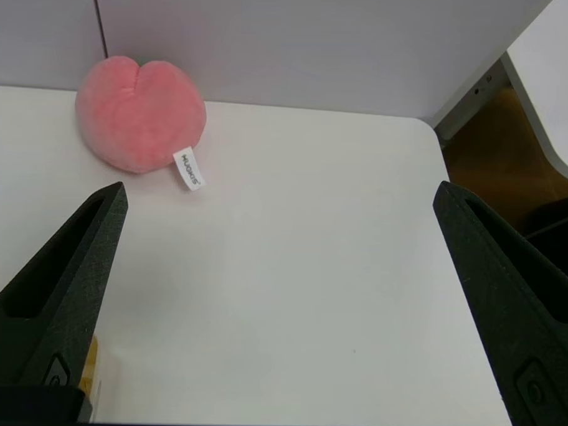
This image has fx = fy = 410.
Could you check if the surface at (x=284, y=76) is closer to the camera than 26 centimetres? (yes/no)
no

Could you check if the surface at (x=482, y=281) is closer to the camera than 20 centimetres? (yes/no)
yes

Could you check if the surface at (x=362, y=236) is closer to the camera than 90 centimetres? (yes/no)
yes

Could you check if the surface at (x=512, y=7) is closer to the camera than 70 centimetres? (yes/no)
yes

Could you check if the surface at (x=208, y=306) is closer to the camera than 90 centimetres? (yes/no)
yes

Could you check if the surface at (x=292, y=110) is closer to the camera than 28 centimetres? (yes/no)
no

